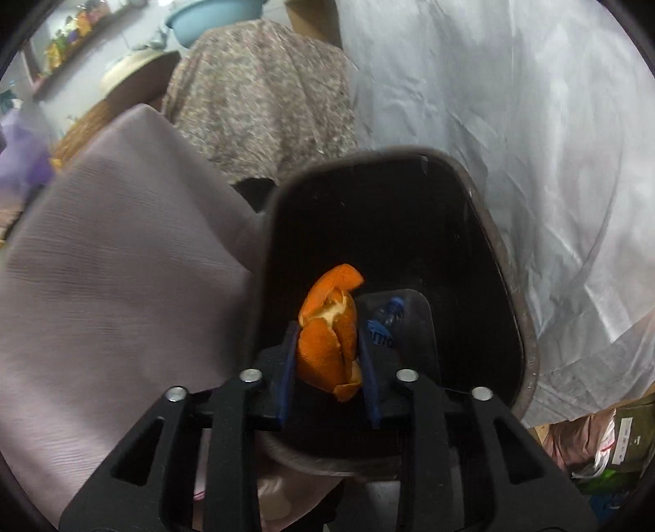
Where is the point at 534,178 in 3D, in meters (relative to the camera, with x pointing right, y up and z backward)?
(0.176, 0.073, -0.153)

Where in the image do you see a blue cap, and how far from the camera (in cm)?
(396, 301), 46.2 cm

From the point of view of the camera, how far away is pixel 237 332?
195 millimetres

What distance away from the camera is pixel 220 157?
675 mm

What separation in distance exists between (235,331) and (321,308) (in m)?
0.105

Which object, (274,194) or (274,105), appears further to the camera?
(274,105)

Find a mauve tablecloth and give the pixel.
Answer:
[101,295]

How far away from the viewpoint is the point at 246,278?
223mm

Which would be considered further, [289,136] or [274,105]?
[289,136]

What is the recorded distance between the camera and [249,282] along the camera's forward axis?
0.223m

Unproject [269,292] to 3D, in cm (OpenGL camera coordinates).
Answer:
(-5.2, -2.5, -21.7)

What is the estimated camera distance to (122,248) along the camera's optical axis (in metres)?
0.106

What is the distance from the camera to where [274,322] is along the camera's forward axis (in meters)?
0.216

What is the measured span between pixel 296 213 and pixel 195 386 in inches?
8.54

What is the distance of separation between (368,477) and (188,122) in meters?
0.809

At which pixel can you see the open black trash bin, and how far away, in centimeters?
(512, 295), 13.9 centimeters

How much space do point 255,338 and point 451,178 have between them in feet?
0.769

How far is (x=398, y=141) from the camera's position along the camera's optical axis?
0.414m

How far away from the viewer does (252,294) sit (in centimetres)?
20.2

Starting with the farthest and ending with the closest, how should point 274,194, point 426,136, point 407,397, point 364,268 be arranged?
point 364,268, point 426,136, point 274,194, point 407,397
